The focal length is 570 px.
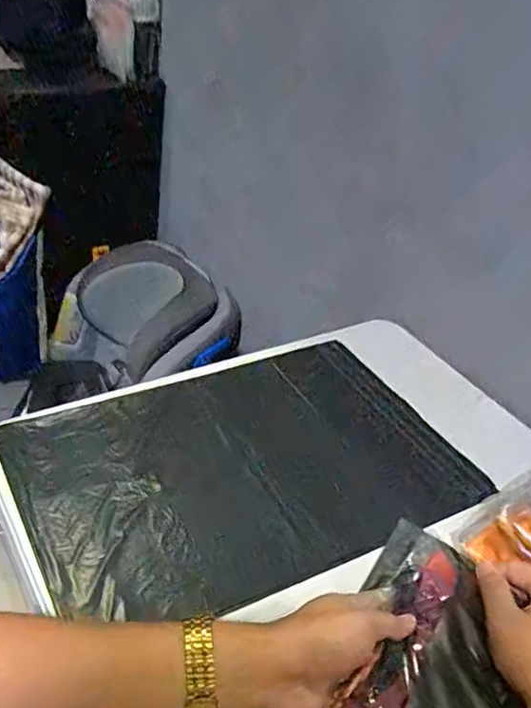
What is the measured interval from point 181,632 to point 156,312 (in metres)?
1.073

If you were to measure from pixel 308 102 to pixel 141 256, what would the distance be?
47.7 cm

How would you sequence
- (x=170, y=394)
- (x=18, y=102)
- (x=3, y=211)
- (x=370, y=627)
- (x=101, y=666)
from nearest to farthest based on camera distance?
(x=101, y=666) < (x=370, y=627) < (x=170, y=394) < (x=3, y=211) < (x=18, y=102)

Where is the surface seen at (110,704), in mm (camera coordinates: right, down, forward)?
(-101, 230, 324)

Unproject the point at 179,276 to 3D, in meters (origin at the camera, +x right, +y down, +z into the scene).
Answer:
(-0.206, -0.160, 1.320)

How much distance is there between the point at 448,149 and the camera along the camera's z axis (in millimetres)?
1301

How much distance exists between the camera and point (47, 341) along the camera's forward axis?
1401mm

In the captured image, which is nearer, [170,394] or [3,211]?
[170,394]

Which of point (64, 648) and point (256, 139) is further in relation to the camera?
point (256, 139)

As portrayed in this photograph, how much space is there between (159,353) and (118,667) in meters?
0.836

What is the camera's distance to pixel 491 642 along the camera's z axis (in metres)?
0.389

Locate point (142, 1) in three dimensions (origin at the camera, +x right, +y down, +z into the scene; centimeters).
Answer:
(-26.4, -67.9, 126.9)

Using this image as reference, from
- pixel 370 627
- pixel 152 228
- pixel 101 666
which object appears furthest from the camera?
pixel 152 228

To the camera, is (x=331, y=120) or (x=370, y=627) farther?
(x=331, y=120)

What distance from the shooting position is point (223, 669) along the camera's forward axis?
343mm

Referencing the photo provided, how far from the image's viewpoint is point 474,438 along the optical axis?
85.6cm

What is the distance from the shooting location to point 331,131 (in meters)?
1.261

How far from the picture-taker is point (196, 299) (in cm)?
134.0

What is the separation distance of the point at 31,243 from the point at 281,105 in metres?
0.563

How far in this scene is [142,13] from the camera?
4.178 feet

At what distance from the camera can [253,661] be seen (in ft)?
1.135

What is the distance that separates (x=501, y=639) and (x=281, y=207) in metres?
1.156

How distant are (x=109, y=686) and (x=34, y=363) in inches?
46.55
